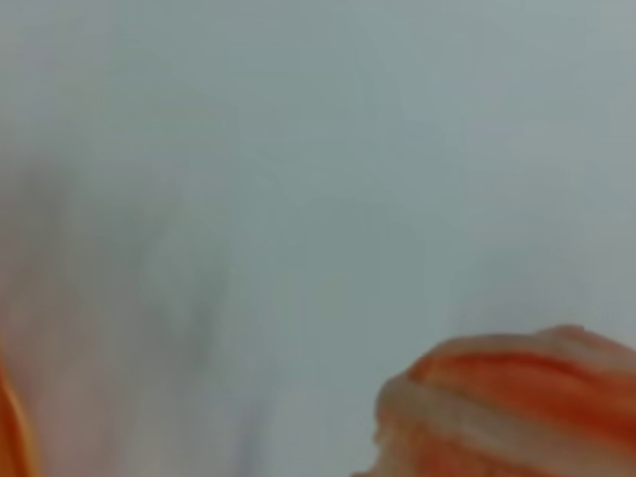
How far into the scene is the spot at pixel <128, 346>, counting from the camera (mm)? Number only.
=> 287
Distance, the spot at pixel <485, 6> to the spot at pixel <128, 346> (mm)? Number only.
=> 125
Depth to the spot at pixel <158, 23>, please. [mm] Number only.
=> 305
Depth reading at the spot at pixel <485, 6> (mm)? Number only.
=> 281
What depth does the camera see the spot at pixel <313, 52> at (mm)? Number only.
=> 291
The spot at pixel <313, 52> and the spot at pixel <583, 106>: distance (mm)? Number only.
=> 69
